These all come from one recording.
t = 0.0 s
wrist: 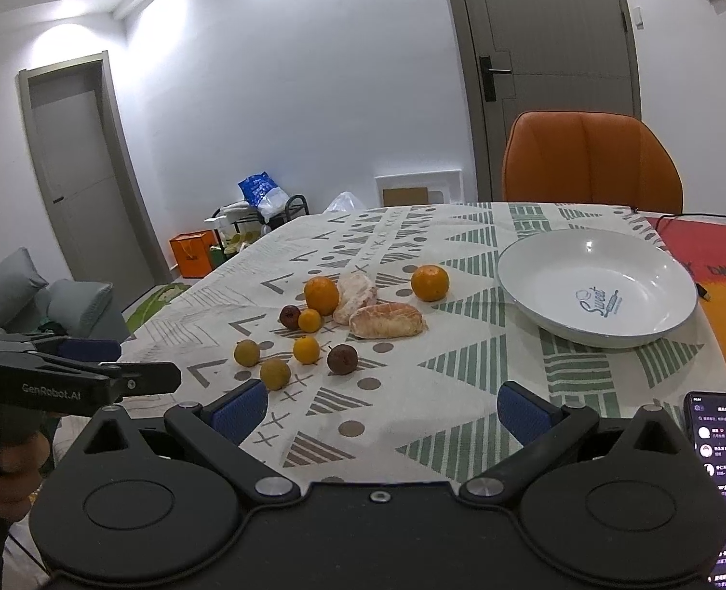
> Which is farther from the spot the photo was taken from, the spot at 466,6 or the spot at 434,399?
The spot at 466,6.
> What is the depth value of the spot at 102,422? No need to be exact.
I'd estimate 7 cm.
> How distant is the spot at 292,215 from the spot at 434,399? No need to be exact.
It comes to 199 cm.
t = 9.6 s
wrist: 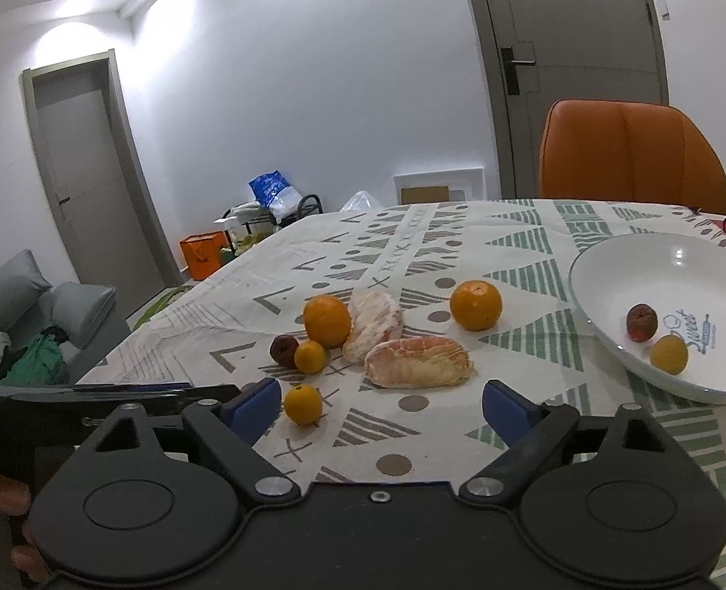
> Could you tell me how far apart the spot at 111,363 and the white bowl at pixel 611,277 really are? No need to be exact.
Around 51 cm, point to point.
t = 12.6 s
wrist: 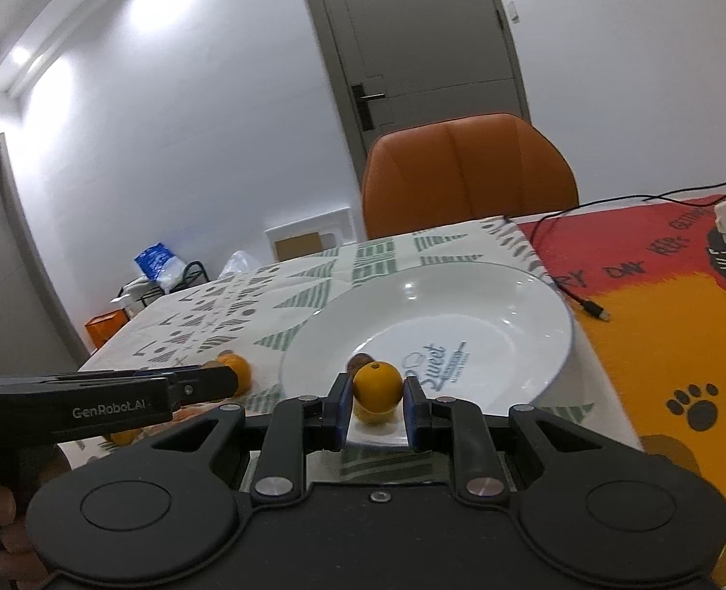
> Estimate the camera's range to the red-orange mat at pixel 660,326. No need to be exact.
Somewhere near 22 cm.
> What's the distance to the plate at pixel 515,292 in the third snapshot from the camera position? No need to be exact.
27 cm from the camera.
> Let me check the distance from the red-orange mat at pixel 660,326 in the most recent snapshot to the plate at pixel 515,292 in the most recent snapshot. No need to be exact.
approx 13 cm
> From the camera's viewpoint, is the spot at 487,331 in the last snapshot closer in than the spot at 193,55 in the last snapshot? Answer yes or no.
yes
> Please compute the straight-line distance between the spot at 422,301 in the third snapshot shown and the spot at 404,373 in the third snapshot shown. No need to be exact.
~8 cm
